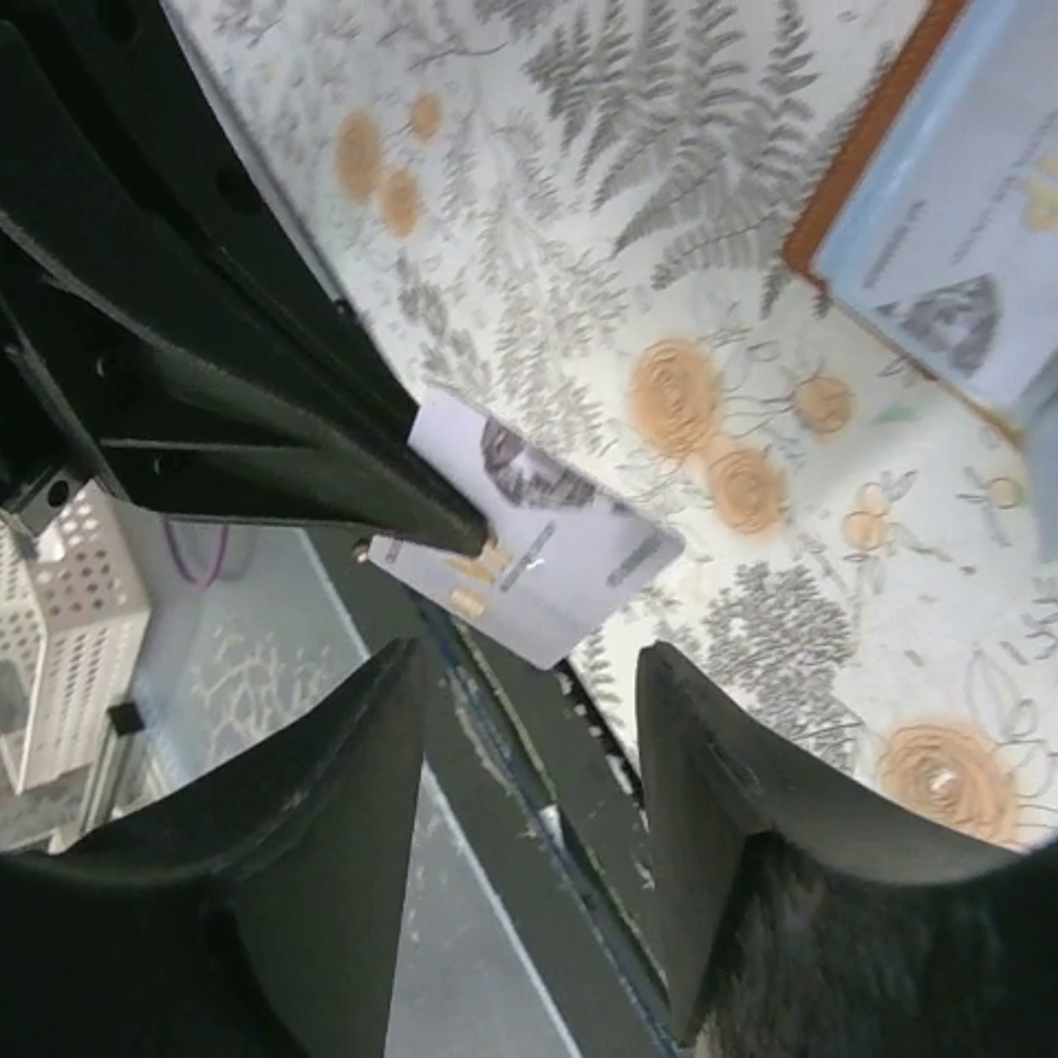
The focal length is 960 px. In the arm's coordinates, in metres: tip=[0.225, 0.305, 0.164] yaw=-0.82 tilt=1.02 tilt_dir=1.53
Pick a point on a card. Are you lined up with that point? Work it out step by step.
Card: at (576, 552)
Spot straight below the gripper: (986, 519)
Offset right in the picture ≈ -0.024 m
Offset up in the picture ≈ 0.007 m, ignoring height (the point only appears below the landing spot because of the viewpoint)
Picture right, in the arm's axes = (cos(yaw), sin(yaw)) = (cos(-0.82), sin(-0.82)) = (0.682, -0.731)
Picture up, in the arm's axes = (-sin(yaw), cos(yaw)) = (0.731, 0.682)
Move = offset right · picture right + offset up · picture up = -0.024 · (0.682, -0.731) + 0.007 · (0.731, 0.682) = (-0.011, 0.022) m
New position = tip + move = (0.225, 0.305) + (-0.011, 0.022) = (0.214, 0.327) m
Distance to move = √((-0.011)² + 0.022²) = 0.025 m
Lined up (within 0.02 m)? 0.025 ≥ 0.02, so no
